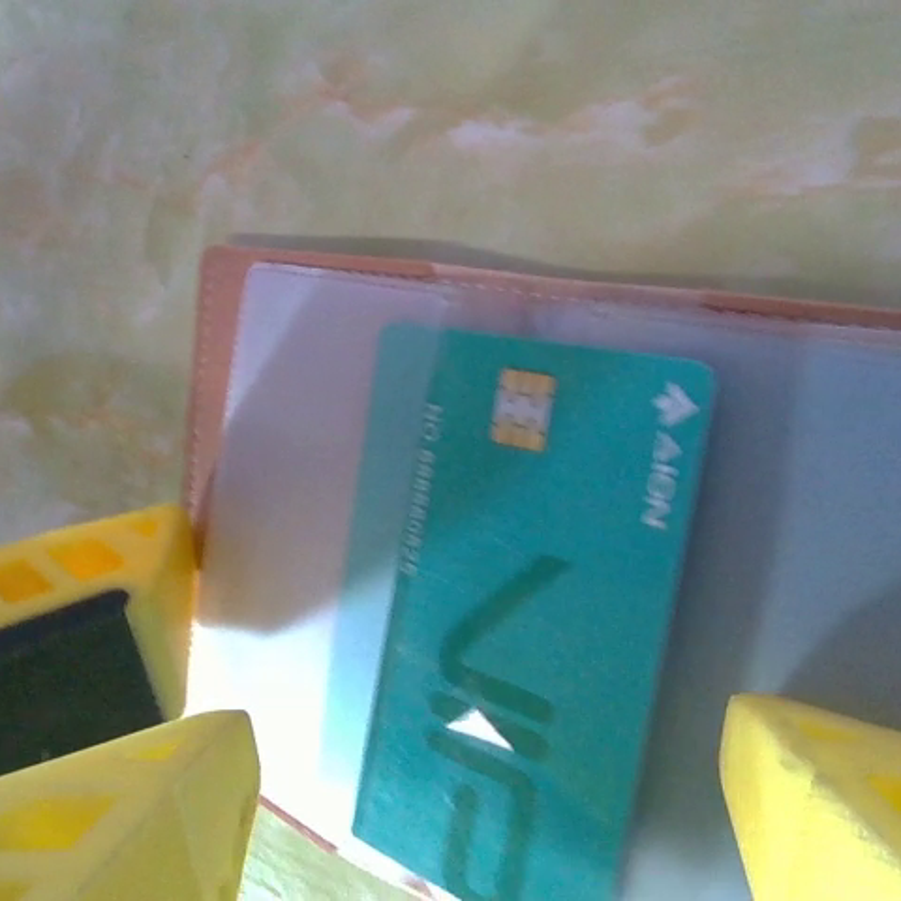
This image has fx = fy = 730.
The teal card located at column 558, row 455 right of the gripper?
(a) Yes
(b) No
a
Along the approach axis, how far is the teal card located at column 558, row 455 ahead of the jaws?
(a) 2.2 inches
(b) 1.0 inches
b
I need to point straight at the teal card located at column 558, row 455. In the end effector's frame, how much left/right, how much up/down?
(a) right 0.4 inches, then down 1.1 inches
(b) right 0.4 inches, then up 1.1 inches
b
